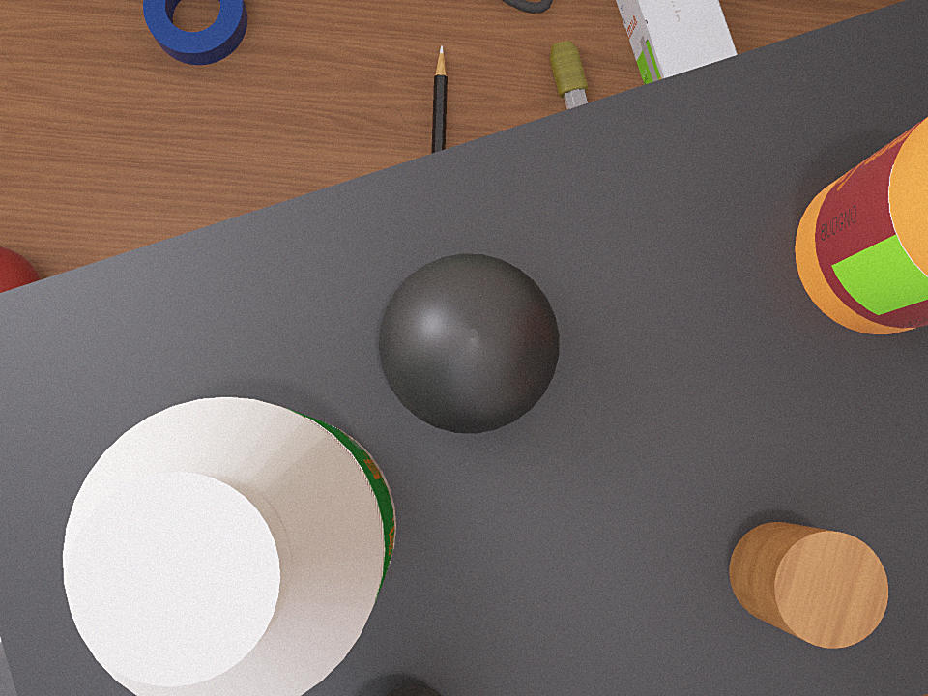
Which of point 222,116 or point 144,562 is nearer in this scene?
point 144,562

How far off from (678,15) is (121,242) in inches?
13.64

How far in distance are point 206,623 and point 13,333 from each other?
15.2 cm

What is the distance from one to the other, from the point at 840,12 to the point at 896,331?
1.485 feet

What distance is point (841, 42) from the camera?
292 millimetres

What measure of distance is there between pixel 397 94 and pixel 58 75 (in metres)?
0.20

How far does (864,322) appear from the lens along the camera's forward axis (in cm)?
27.2

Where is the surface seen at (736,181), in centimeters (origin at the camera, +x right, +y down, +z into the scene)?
(7.2, -4.4, 28.7)

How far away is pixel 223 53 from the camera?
2.109 feet

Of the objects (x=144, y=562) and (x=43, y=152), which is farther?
(x=43, y=152)

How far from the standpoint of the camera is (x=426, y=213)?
283 millimetres

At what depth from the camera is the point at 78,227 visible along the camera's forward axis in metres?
0.64

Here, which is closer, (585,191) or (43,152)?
(585,191)

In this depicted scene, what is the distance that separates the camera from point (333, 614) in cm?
18.1

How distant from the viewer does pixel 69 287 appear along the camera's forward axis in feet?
0.91

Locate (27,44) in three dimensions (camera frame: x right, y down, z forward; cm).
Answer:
(-26.0, -18.0, 64.6)

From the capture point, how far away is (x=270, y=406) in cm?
19.3
